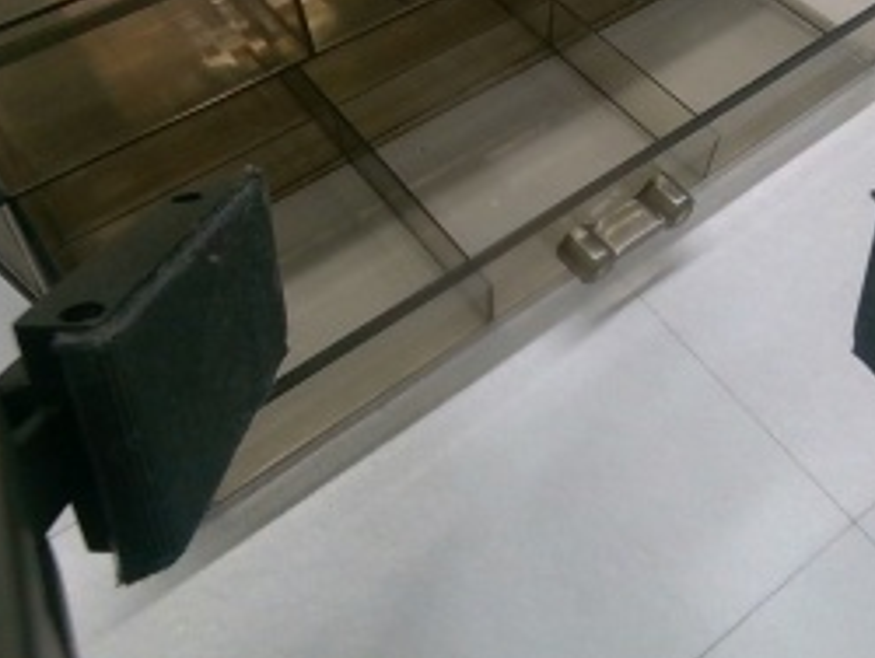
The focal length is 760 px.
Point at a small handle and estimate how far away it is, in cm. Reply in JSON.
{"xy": [663, 204], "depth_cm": 17.6}
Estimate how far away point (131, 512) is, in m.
0.07
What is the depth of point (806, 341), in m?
0.18
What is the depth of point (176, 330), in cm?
7.4
